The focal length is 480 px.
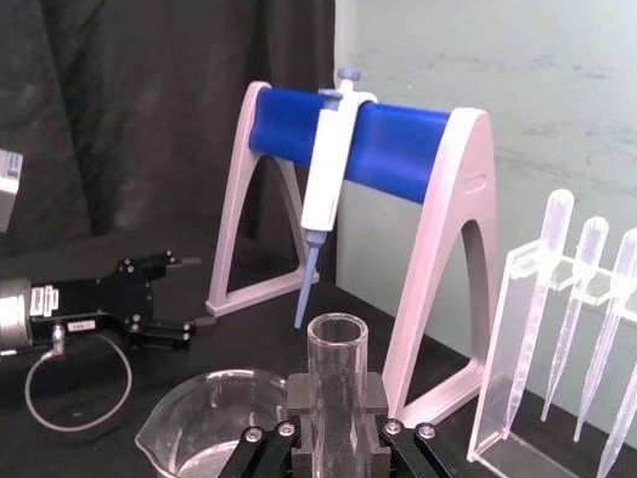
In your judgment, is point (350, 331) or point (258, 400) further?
point (258, 400)

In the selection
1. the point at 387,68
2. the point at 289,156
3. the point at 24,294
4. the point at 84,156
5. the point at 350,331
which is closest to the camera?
the point at 350,331

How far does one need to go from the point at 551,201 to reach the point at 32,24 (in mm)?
693

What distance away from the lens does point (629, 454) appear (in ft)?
1.331

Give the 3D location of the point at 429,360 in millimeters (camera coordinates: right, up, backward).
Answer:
(120, -132, -524)

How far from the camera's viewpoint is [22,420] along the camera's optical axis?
42.3cm

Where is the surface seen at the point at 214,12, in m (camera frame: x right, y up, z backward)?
(-0.173, 0.376, -0.784)

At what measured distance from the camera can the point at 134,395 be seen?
45.8 cm

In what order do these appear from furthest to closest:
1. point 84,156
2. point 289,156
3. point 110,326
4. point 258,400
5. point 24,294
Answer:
point 84,156
point 289,156
point 110,326
point 24,294
point 258,400

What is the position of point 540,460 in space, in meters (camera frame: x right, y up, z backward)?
(0.180, -0.180, -0.393)

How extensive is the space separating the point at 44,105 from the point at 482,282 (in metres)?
0.651

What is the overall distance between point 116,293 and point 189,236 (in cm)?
40.7

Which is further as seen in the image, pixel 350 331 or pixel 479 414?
pixel 479 414

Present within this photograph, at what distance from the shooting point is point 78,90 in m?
0.714

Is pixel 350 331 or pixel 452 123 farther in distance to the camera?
pixel 452 123

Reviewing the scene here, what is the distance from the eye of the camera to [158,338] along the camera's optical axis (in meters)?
0.398

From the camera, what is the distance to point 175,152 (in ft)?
2.756

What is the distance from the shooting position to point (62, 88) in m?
0.698

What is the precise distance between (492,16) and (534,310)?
529mm

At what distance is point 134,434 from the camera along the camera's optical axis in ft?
1.356

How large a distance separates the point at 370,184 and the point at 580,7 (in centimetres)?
43.7

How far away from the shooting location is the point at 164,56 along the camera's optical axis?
2.522 feet

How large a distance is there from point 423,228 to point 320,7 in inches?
25.00
